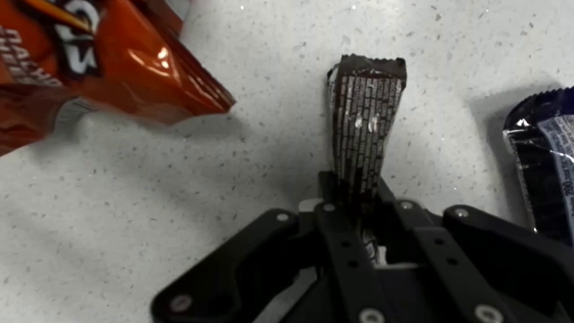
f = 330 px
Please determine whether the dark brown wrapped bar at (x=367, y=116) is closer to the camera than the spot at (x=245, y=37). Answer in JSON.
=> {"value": true}
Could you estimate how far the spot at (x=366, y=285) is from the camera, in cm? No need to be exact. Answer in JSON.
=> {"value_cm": 8}
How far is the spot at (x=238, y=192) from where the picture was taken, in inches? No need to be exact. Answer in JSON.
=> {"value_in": 7}
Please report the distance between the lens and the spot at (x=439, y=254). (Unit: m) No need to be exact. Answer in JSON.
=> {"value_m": 0.09}
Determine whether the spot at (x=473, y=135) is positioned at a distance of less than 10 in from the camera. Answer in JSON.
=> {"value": true}
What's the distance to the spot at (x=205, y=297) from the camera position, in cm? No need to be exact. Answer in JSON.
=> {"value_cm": 8}
